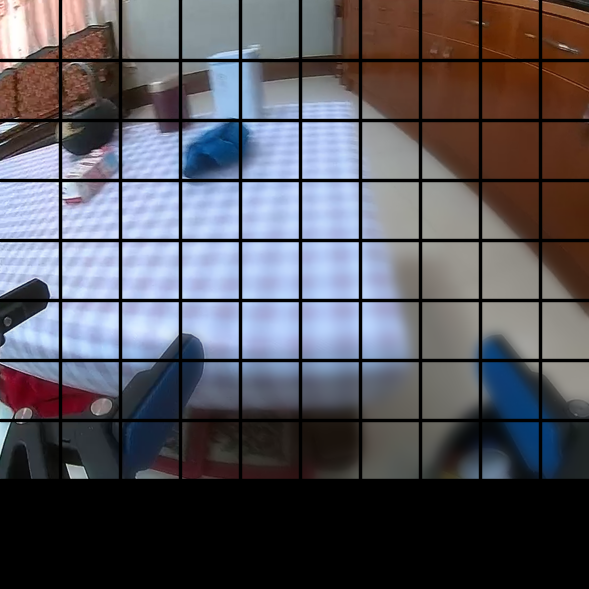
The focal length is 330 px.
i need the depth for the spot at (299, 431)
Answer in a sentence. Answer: The distance between the camera and the spot at (299, 431) comes out to 468 millimeters.
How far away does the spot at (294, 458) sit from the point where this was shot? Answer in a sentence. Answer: The range from the camera to the spot at (294, 458) is 434 millimeters.
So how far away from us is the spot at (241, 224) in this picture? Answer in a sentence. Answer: Looking through the camera, the spot at (241, 224) is about 317 millimeters away.
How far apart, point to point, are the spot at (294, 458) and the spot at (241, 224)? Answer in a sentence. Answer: From the spot at (294, 458) to the spot at (241, 224) it is 381 millimeters.
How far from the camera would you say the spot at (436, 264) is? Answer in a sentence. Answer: From the lens, the spot at (436, 264) is about 854 millimeters away.
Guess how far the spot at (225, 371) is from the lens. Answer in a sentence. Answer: Looking through the camera, the spot at (225, 371) is about 211 millimeters away.
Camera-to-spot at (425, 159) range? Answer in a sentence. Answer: The spot at (425, 159) lies at roughly 1315 millimeters from the camera.
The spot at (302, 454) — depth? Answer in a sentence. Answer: Along the camera's viewing axis, the spot at (302, 454) is 437 millimeters out.
